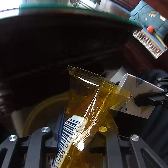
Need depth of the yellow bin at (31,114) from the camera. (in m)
0.250

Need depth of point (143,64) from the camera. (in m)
0.713

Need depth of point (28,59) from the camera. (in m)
0.173

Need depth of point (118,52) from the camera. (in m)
0.405

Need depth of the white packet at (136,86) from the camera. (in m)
0.138

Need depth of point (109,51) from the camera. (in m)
0.354

